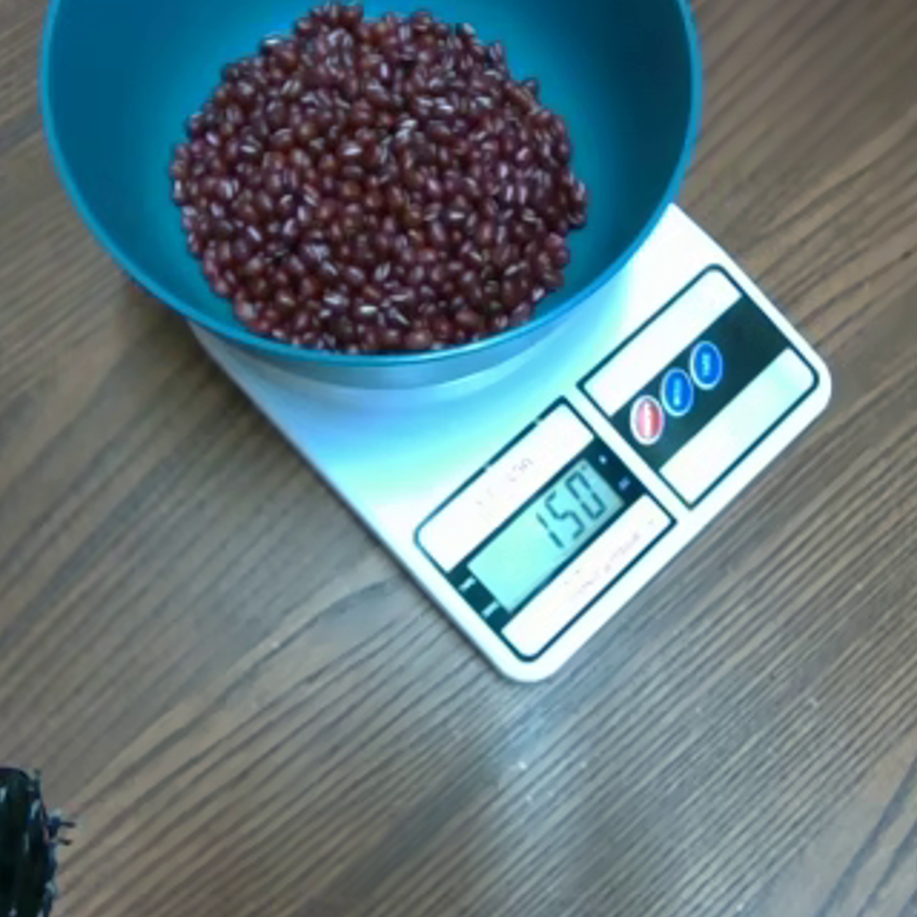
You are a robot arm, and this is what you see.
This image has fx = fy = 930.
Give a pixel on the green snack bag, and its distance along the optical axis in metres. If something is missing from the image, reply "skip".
skip

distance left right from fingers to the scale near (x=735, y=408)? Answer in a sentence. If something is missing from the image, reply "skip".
The left/right gap between the gripper fingers and the scale near (x=735, y=408) measures 0.076 m right.

